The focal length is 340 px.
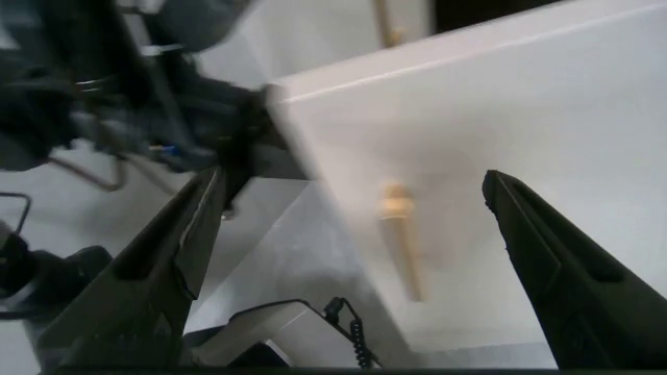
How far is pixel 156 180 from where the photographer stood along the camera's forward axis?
72.7 centimetres

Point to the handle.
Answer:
(401, 240)
